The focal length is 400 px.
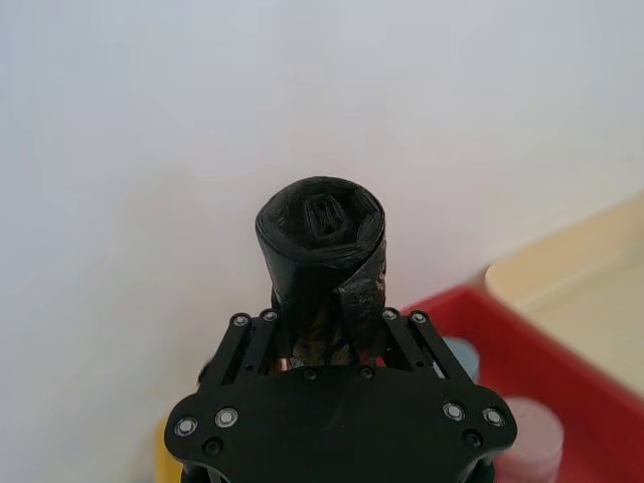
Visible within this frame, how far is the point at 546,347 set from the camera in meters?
0.355

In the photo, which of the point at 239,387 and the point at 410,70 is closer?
the point at 239,387

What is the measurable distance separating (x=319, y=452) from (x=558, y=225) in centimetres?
49.9

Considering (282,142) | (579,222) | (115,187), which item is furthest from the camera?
(579,222)

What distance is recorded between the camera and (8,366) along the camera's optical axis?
306 mm

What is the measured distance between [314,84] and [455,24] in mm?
136

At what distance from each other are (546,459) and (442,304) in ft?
0.633

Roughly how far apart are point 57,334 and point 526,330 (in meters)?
0.409

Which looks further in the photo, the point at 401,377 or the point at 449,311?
the point at 449,311

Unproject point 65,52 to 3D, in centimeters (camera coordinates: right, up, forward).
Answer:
(-15.9, 12.0, 24.3)

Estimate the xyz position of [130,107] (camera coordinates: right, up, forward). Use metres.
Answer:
(-0.131, 0.095, 0.268)

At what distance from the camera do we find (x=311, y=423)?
9.9cm

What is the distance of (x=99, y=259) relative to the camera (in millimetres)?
300

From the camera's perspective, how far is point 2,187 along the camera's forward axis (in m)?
0.259

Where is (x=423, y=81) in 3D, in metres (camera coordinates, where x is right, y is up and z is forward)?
(0.088, 0.144, 0.344)

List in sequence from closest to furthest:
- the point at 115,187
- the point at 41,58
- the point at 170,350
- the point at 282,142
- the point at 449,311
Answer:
1. the point at 41,58
2. the point at 115,187
3. the point at 282,142
4. the point at 170,350
5. the point at 449,311

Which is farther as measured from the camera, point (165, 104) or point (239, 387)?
point (165, 104)

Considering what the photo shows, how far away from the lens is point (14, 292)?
28.7cm

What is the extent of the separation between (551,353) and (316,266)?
32.1 cm

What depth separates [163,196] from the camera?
30.1 centimetres

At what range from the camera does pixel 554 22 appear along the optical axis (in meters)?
0.370

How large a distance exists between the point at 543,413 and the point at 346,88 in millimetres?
291

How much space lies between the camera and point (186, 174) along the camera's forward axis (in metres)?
0.300
